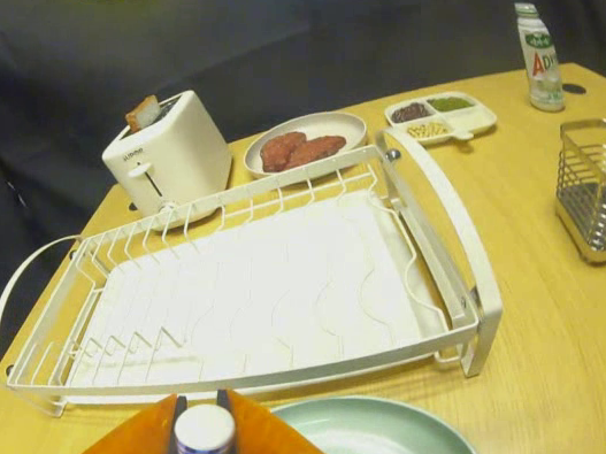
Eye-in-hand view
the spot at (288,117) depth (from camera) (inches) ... 32.7
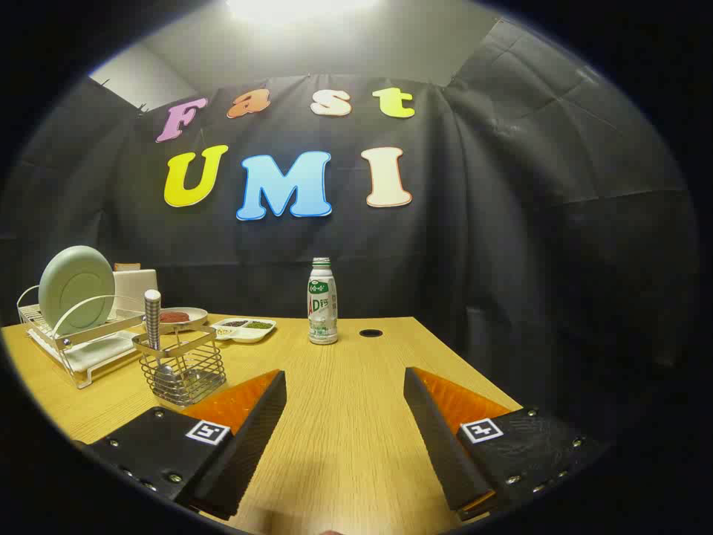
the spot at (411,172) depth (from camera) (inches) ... 34.1
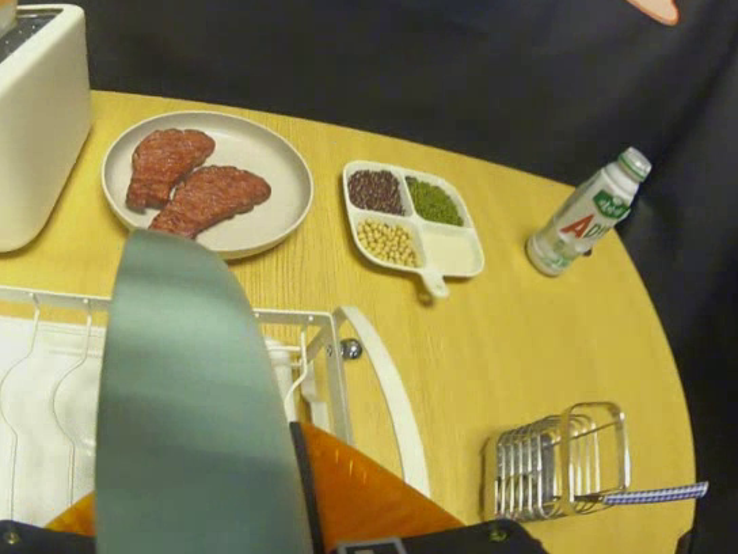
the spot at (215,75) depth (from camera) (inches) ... 22.2
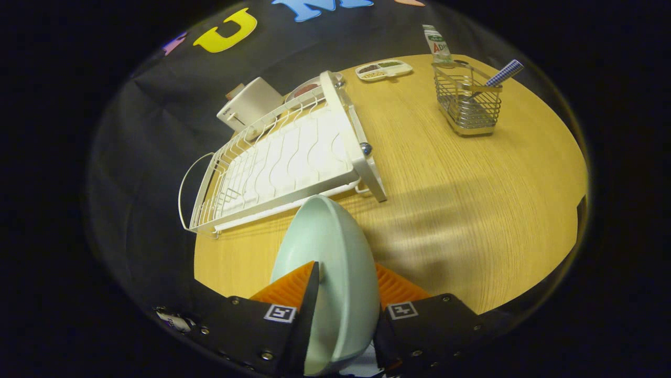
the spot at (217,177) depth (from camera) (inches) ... 20.1
